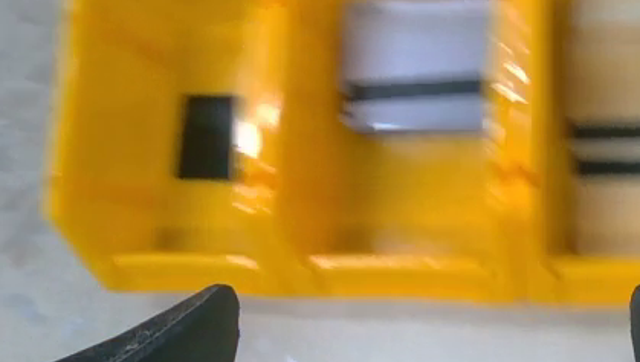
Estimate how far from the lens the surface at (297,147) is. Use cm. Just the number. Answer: 33.5
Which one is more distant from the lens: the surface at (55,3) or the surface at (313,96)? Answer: surface at (55,3)
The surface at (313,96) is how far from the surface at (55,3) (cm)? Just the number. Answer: 24.7
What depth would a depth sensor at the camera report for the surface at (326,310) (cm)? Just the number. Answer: 37.9
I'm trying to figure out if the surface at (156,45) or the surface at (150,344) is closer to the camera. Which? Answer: surface at (150,344)
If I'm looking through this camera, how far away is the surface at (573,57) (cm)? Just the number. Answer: 32.2
